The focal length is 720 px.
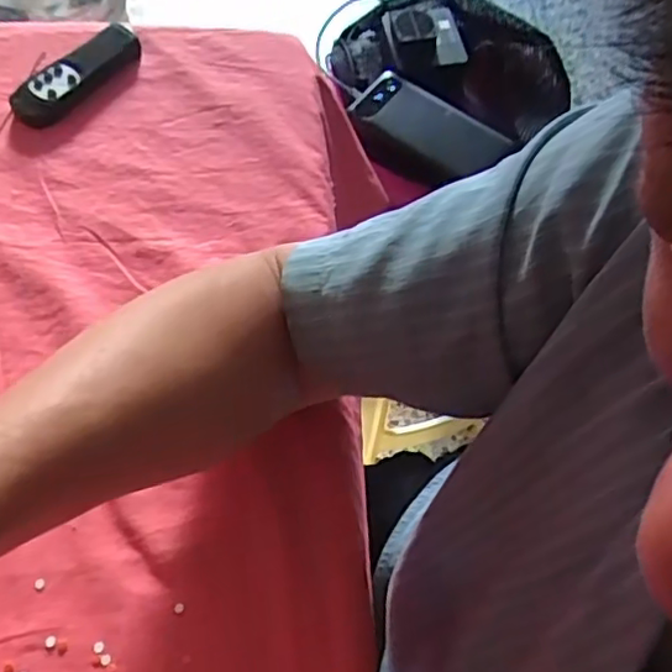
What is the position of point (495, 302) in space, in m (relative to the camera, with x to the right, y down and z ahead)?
(0.071, -0.015, 0.318)

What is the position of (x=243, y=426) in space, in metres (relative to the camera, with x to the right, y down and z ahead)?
(-0.049, 0.048, 0.383)

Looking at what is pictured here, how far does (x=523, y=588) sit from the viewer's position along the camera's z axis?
0.352m

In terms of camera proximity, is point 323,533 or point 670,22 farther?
point 670,22

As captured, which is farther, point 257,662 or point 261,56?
point 261,56

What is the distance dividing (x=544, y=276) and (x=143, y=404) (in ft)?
0.595

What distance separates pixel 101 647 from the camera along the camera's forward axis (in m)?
0.392

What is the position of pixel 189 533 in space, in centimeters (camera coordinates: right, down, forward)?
(-8.6, 11.6, 42.2)

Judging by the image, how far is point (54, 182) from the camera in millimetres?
535

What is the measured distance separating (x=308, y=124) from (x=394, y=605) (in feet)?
1.199

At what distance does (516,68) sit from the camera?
0.720 metres

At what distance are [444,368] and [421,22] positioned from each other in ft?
1.679

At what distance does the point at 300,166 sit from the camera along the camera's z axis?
21.69 inches

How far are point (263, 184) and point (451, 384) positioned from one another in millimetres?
261

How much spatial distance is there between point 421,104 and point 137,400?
49.3 cm

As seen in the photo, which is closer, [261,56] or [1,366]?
[1,366]

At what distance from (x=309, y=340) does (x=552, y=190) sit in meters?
0.144

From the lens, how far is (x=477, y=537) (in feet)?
1.265

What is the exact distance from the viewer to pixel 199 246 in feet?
1.687

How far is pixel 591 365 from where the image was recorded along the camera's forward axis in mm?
298

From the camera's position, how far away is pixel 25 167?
1.769 feet

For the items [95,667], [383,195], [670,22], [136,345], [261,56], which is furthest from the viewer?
[670,22]

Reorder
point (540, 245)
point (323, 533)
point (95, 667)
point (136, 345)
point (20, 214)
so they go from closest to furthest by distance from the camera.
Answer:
1. point (540, 245)
2. point (136, 345)
3. point (95, 667)
4. point (323, 533)
5. point (20, 214)
